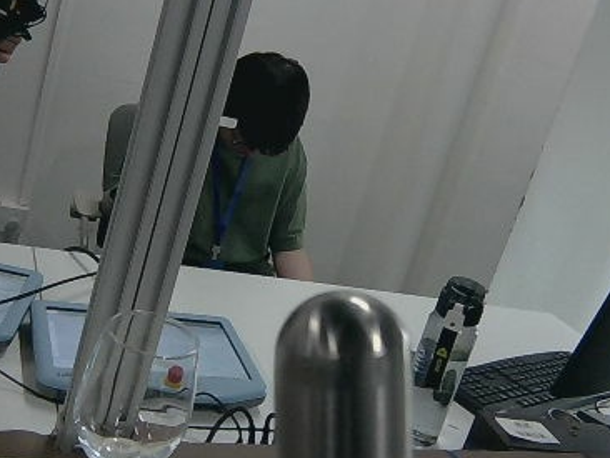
- Which sits further from the lens, the surface at <119, 305> or the surface at <482, 114>? Answer in a sentence.
- I think the surface at <482, 114>.
- Am I right that the surface at <569, 425> is closer to the camera than the surface at <544, 243>, or not? Yes or no?
- yes
- What's the depth to the surface at <537, 49>? Answer in a sentence.
- The surface at <537, 49> sits about 7.9 ft away.
- What's the as-the-crow-flies distance from the surface at <569, 425> to the surface at <482, 114>? Tell me briefly.
- Looks like 5.2 ft.
- The surface at <534, 180> closer than the surface at <62, 363>? Yes or no?
- no
- Not the pixel distance, the real one: how far is the surface at <119, 305> from the surface at <544, 243>? Tell me briefly.
- Looks like 6.8 ft.
- Distance between the surface at <537, 49> and the surface at <62, 363> please
Answer in a sentence.
- The distance is about 6.3 ft.
